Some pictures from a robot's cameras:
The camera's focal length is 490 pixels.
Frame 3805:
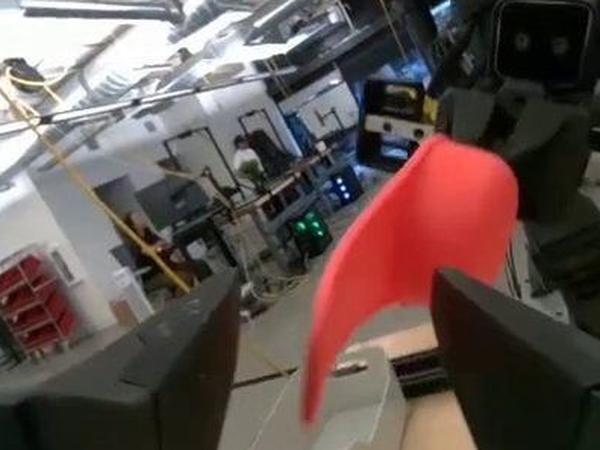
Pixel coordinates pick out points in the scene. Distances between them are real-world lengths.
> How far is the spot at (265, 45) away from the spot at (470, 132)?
~5.53 m
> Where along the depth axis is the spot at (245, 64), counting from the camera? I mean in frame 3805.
It's roughly 5.38 m from the lens.
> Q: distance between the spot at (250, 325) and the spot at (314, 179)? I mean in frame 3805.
About 1.88 m apart.
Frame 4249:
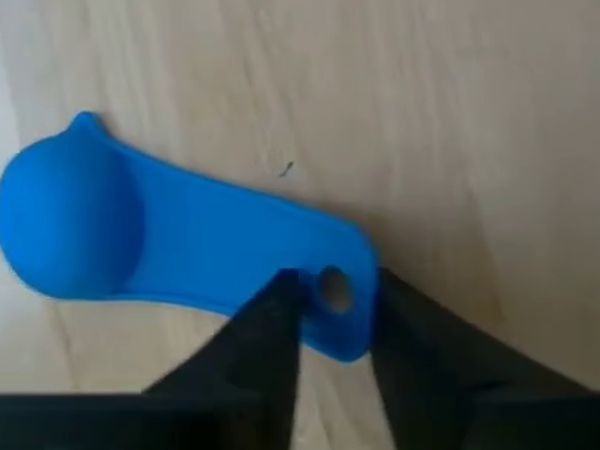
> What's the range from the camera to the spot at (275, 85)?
0.11 m from the camera.
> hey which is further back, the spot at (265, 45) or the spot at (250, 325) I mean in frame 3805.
The spot at (265, 45) is the more distant one.
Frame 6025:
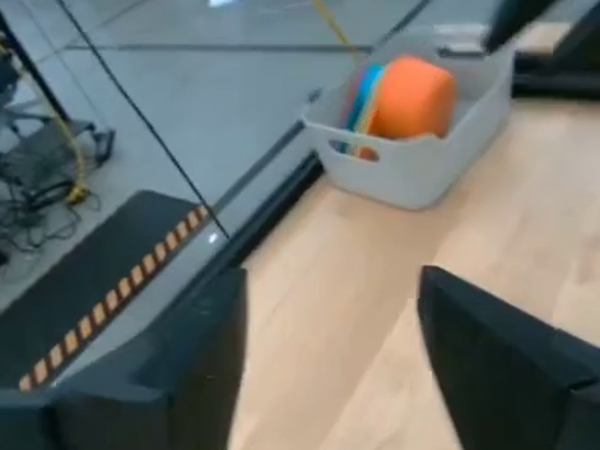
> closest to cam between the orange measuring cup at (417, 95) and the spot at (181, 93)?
It looks like the orange measuring cup at (417, 95) is nearer.
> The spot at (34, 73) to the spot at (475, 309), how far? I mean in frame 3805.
Approximately 4.80 m.
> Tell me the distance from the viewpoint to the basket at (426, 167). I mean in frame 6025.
It's roughly 0.42 m from the lens.
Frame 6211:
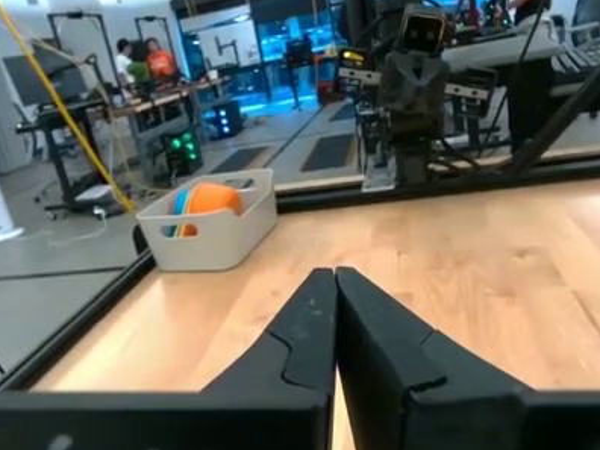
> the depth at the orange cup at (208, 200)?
That's 0.65 m.
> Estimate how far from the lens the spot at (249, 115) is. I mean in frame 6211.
Maybe 5.57 m.
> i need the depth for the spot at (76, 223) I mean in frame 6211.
The depth is 4.20 m.
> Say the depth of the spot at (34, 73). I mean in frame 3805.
It's 4.09 m away.
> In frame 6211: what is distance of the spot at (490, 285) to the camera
Around 0.47 m.
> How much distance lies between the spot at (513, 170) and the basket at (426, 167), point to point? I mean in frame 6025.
About 0.09 m apart.
